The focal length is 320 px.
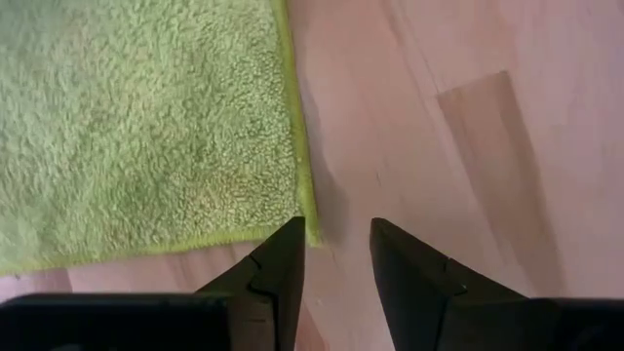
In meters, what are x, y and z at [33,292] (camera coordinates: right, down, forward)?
(-0.124, 0.050, 0.137)

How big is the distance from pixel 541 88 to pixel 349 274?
0.11m

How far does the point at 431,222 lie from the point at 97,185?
144 millimetres

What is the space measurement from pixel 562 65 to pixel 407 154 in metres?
0.07

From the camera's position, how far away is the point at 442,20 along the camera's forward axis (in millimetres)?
131

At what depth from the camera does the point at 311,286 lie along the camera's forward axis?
0.417 ft

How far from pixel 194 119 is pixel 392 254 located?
4.00 inches

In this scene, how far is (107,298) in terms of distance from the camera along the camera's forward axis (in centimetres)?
3.5

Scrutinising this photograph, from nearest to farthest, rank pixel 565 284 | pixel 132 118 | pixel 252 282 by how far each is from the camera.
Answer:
pixel 252 282 < pixel 565 284 < pixel 132 118

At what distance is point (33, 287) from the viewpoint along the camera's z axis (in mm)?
138

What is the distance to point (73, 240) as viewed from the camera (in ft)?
0.45

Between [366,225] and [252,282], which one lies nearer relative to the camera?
[252,282]

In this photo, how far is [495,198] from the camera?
0.12m

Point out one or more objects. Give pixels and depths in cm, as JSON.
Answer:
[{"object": "flat lime green towel", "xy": [136, 127], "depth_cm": 13.9}]

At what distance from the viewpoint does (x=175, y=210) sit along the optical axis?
5.31 inches

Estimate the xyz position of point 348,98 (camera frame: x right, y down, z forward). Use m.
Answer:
(0.014, -0.033, 0.132)

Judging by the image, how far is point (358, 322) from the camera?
12.4cm
